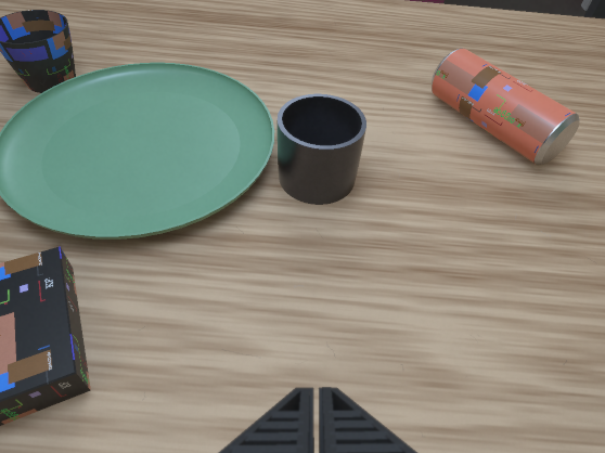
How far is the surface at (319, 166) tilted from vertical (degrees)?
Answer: 0
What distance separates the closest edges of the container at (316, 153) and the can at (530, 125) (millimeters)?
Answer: 128
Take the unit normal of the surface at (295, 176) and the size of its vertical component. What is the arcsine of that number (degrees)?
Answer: 1
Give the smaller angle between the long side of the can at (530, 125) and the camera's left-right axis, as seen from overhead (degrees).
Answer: 55
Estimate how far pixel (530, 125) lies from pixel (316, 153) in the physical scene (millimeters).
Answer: 198
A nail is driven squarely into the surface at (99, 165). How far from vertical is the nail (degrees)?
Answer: 0
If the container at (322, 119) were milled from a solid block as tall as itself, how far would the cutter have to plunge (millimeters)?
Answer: 53
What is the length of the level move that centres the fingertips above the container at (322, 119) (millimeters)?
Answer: 244
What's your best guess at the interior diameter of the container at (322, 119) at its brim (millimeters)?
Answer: 60
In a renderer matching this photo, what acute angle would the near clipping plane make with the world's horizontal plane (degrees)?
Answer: 40
